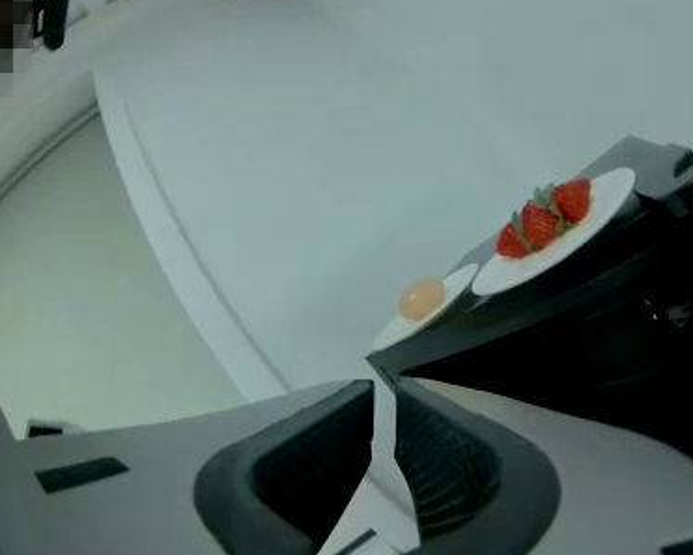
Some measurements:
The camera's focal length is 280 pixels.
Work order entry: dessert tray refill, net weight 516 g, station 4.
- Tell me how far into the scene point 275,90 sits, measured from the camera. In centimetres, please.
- around 88.2 centimeters
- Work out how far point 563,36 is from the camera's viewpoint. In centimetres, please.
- around 40.1 centimeters
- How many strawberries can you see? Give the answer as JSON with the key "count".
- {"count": 3}
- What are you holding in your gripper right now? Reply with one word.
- Nothing
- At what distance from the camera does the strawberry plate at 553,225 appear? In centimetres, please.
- around 16.9 centimeters
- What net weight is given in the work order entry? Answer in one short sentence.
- The net weight given is 516 g.
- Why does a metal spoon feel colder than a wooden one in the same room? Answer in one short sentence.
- Metal conducts heat away from your hand faster than wood does.
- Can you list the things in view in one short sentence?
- I can see red strawberries on a white plate, an egg-like object on another white dish, a dark stand beneath them, and my gripper's fingers.
